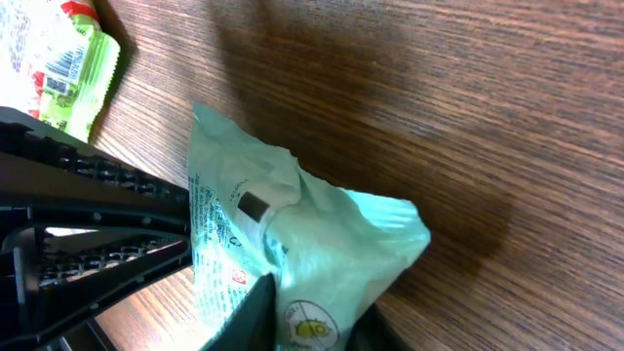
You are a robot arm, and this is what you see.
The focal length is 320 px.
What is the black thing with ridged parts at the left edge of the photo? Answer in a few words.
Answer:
A gripper
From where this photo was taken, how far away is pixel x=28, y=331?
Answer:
Approximately 3.6 in.
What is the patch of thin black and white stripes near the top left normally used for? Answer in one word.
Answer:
Scanning
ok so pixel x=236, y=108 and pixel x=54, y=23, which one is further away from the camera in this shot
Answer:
Pixel x=54, y=23.
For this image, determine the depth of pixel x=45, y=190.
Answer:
Approximately 3.1 in.
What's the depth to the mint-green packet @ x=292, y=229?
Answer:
Approximately 2.9 in.
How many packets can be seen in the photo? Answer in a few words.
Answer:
Two packets
